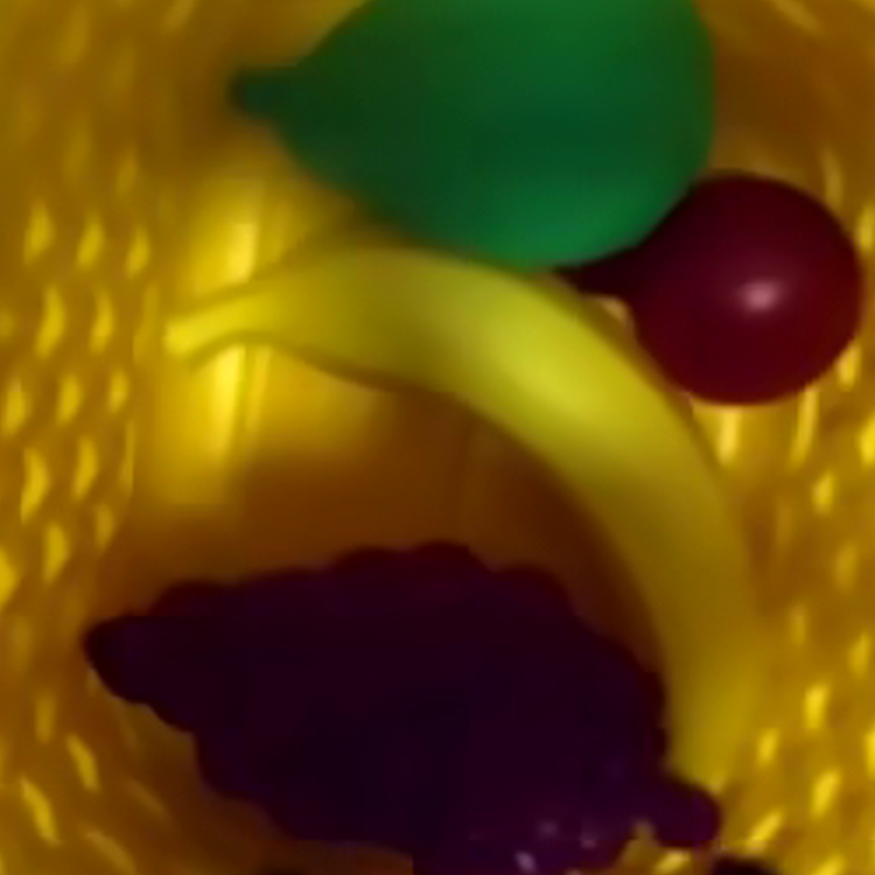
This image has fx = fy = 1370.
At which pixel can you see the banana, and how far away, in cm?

(x=540, y=383), 25 cm

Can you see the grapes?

Yes

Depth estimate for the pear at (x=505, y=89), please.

21 cm

